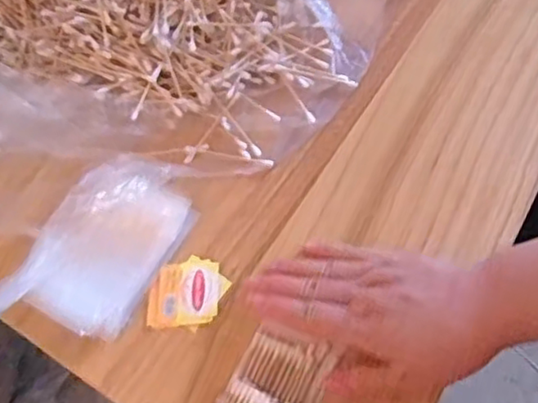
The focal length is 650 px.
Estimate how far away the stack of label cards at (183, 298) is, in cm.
46.7
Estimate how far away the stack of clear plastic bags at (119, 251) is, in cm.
45.5
